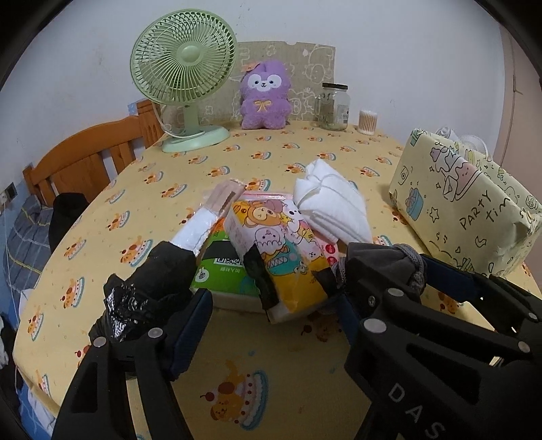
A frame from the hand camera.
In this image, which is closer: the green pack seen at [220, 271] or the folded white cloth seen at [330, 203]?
the green pack
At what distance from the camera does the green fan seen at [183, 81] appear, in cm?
about 27.4 centimeters
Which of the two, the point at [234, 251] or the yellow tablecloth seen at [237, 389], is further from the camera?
the point at [234, 251]
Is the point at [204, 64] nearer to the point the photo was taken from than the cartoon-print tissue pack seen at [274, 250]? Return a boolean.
false
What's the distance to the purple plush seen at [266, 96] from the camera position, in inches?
about 17.6 inches
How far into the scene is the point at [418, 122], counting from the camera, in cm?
about 57.8 centimeters
